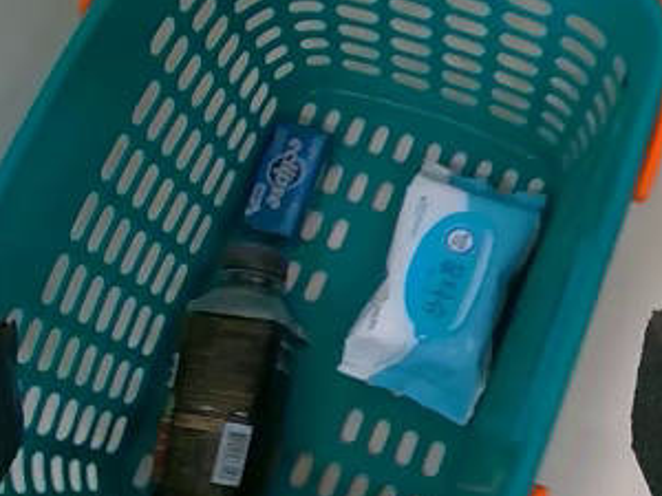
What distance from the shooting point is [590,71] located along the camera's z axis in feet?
1.508

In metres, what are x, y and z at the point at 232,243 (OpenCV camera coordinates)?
(-0.059, -0.003, 0.527)

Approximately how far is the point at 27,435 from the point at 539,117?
0.346m

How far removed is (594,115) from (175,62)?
22.9 centimetres

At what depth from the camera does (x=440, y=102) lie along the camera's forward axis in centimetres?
57.5

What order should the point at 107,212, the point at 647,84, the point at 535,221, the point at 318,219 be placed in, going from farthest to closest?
the point at 318,219 > the point at 535,221 > the point at 107,212 > the point at 647,84

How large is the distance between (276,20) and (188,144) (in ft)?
0.327

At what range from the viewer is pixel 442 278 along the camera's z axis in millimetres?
499

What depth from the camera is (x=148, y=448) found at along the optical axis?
53.8 centimetres

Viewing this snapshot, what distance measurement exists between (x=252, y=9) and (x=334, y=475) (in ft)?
0.937

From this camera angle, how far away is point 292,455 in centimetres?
53.3

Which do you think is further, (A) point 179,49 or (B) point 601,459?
(A) point 179,49

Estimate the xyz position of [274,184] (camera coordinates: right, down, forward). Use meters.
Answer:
(-0.036, -0.042, 0.565)

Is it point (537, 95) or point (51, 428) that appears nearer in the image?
point (51, 428)

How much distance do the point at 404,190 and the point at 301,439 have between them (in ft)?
0.579

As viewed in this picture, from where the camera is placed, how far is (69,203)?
0.427 metres

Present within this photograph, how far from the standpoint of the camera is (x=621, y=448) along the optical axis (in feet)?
1.236

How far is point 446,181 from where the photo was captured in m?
0.539

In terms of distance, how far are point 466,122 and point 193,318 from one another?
0.745 feet

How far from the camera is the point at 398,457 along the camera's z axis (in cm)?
52.6

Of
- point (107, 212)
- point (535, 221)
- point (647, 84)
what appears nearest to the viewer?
point (647, 84)

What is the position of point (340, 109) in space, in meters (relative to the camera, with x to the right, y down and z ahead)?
(0.008, -0.097, 0.603)
